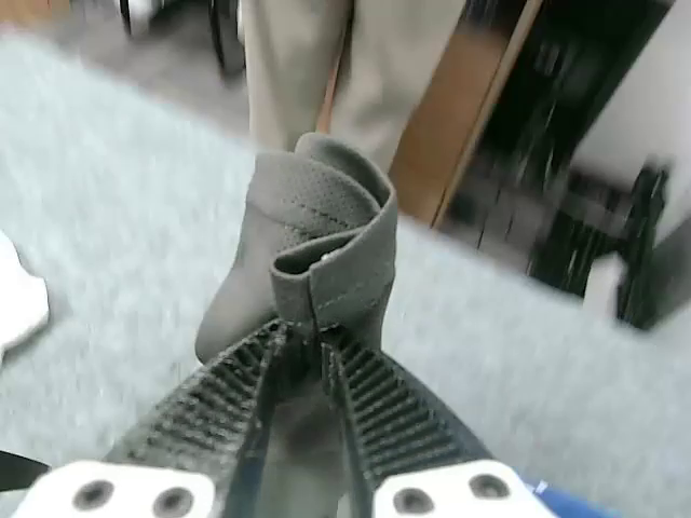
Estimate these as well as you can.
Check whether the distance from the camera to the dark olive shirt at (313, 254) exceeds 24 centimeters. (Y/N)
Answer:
N
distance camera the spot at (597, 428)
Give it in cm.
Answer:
about 43.0 centimeters
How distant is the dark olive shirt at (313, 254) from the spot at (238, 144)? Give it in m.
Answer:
about 0.508 meters
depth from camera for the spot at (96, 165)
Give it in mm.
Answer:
about 558 millimeters
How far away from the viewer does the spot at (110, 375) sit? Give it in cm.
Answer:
about 41.5 centimeters
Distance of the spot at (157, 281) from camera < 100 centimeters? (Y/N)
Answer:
Y
